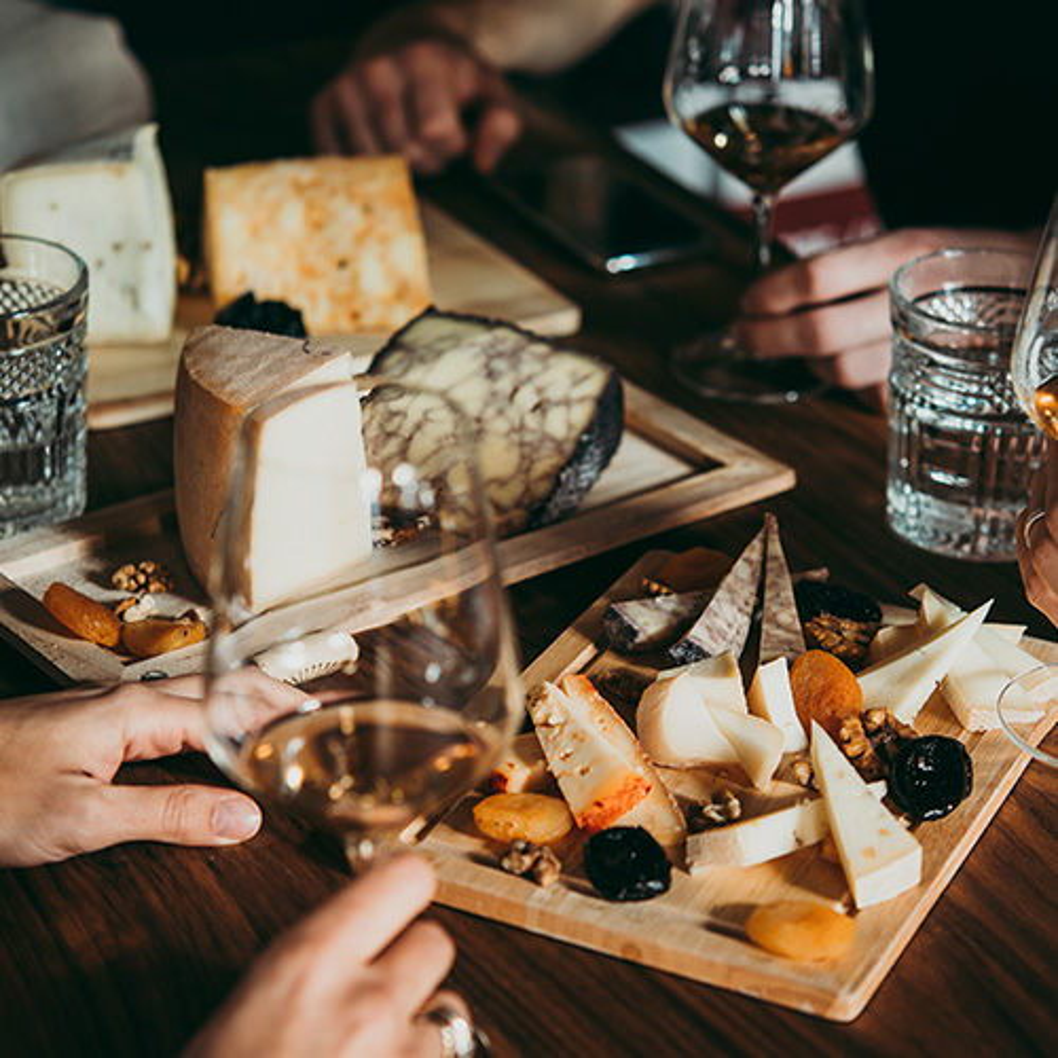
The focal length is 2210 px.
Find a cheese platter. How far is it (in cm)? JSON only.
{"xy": [449, 278], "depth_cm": 95.5}
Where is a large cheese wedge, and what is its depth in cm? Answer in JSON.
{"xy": [221, 415], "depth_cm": 70.4}
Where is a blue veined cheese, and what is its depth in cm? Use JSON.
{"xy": [513, 411], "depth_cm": 77.8}
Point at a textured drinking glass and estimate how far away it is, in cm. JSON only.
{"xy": [959, 405], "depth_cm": 74.4}
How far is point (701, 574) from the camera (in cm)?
71.8
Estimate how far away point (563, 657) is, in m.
0.685
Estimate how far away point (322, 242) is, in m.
0.913
